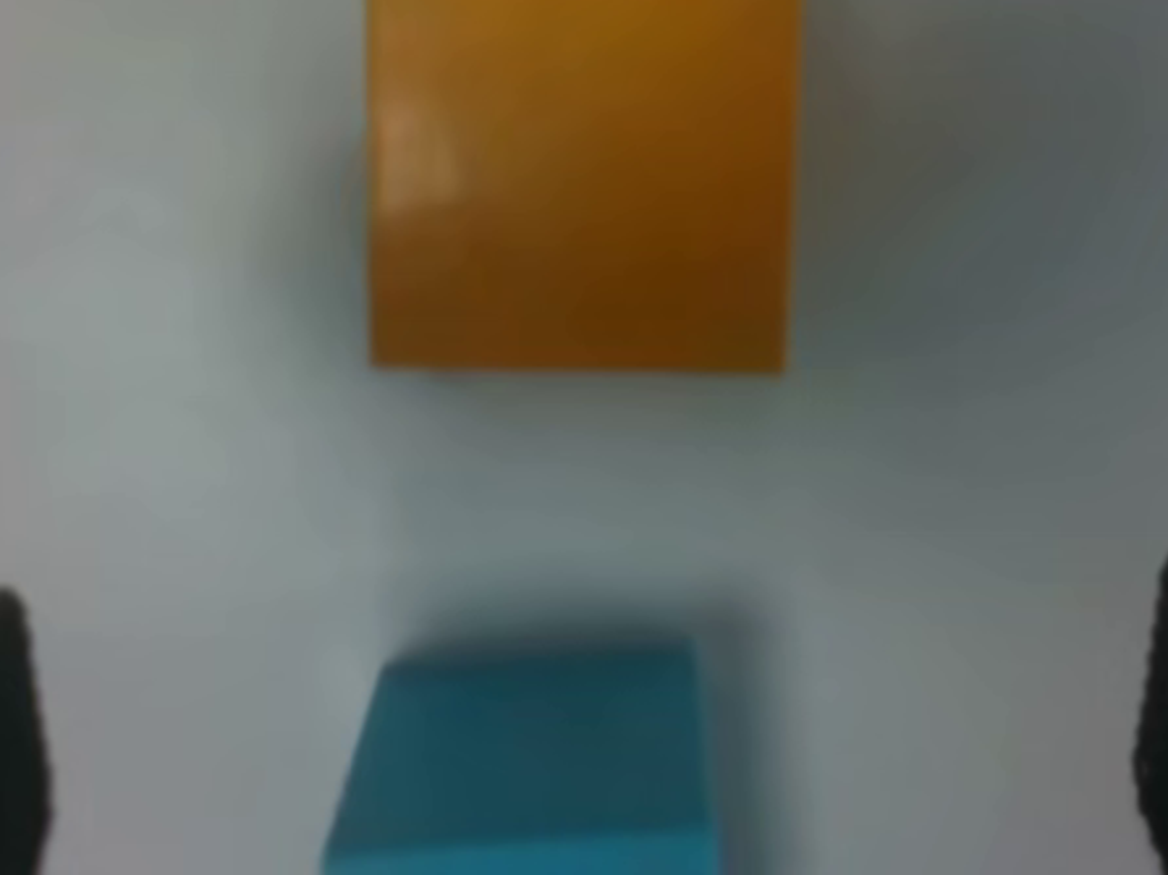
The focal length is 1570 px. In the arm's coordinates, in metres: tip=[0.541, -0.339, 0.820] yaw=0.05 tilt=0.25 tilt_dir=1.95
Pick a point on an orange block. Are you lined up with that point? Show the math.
Orange block: pixel (585, 108)
Spot straight below the gripper: (601, 392)
Error right in the picture ~ -0.001 m
Error up in the picture ~ 0.039 m
Picture right, in the arm's axes = (cos(yaw), sin(yaw)) = (cos(0.05), sin(0.05)) = (0.999, 0.050)
Picture up, in the arm's axes = (-sin(yaw), cos(yaw)) = (-0.050, 0.999)
Move = error right * picture right + error up * picture up = -0.001 * (0.999, 0.050) + 0.039 * (-0.050, 0.999) = (-0.003, 0.039) m
Target = tip + move = (0.541, -0.339) + (-0.003, 0.039) = (0.538, -0.300) m
Distance to move = sqrt((-0.003)**2 + 0.039**2) = 0.039 m
Lined up (within 0.02 m)? 0.039 >= 0.02, so no
